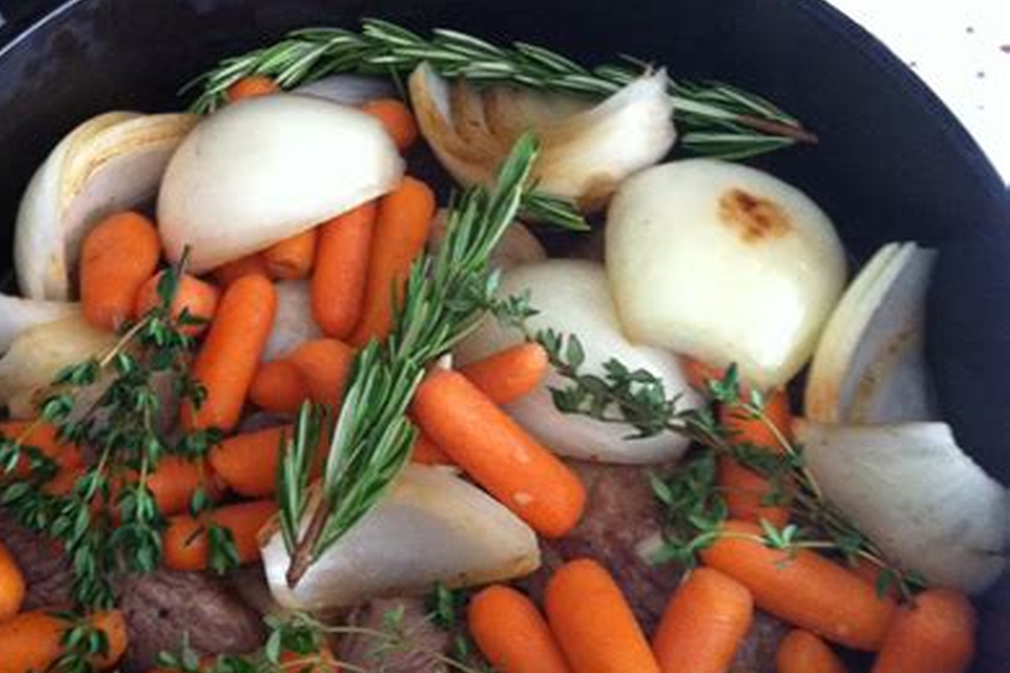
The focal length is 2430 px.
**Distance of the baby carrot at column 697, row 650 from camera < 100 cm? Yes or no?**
Yes.

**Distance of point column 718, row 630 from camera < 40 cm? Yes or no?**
No.

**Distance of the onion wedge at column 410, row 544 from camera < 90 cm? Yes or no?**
Yes.

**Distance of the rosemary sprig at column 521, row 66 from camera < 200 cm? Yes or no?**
Yes.

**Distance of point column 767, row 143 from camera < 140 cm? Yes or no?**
Yes.

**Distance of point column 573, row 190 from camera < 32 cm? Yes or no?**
No.

